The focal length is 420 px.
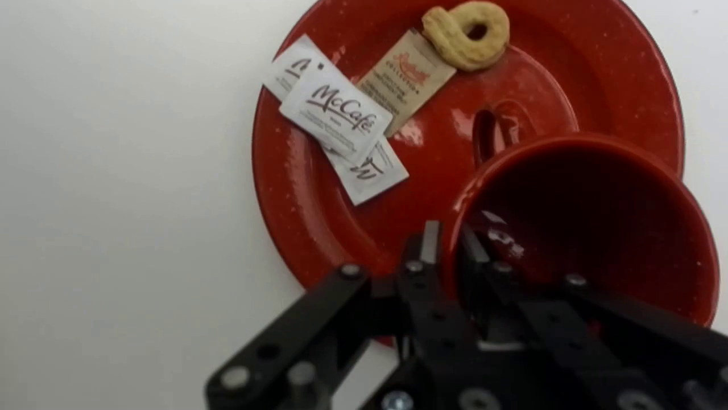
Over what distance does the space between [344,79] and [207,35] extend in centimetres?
10.4

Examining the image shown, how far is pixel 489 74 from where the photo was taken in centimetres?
27.5

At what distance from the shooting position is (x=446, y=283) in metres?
0.122

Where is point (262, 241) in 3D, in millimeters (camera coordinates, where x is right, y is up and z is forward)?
(-70, -23, 282)

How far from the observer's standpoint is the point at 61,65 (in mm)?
295

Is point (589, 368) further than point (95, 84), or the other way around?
point (95, 84)

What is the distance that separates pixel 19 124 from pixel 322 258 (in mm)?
238

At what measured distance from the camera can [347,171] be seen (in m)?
0.274

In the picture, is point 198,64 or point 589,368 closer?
point 589,368

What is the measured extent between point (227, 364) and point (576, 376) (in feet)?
0.229

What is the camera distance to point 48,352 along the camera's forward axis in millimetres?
291

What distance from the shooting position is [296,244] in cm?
26.3

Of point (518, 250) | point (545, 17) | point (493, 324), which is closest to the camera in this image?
point (493, 324)

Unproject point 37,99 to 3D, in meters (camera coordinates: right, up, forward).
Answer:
(-0.232, 0.076, 0.296)

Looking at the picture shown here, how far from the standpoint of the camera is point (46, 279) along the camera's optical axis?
0.959ft

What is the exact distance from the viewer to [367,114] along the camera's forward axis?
271mm

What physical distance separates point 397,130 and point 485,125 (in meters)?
0.056

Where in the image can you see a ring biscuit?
(484, 34)
